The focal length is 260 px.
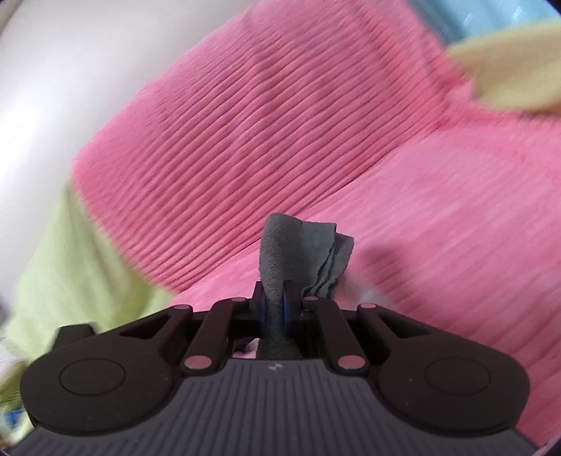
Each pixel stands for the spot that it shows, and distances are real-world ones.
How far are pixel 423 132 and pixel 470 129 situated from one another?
0.112m

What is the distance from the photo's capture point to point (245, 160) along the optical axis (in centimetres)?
47.8

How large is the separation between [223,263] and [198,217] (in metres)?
0.111

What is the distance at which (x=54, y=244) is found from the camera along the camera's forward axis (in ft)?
1.917

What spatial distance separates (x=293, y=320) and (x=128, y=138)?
1.761ft

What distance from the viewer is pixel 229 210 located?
0.507 meters

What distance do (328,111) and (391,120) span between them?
5.06 inches

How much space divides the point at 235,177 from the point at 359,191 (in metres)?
0.231

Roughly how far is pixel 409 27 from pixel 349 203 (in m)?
0.387

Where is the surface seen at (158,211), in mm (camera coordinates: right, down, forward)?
(-241, -35, 504)

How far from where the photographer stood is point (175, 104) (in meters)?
0.448

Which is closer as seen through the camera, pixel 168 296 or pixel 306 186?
pixel 306 186

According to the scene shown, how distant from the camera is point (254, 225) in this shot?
51.7cm

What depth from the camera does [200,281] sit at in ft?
1.807

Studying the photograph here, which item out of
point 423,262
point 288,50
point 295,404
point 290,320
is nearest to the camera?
point 295,404

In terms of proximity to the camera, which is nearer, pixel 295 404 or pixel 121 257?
pixel 295 404

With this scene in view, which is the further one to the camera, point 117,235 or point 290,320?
point 117,235

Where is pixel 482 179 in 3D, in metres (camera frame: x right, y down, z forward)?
(0.253, -0.059, 0.237)

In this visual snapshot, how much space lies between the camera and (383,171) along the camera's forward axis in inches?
17.32

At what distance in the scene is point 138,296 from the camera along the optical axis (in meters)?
0.629

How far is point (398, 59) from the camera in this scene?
1.266 ft

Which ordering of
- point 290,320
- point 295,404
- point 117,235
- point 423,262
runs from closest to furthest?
point 295,404 → point 290,320 → point 423,262 → point 117,235

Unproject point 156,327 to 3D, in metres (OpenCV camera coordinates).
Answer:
(-0.038, 0.032, 0.075)
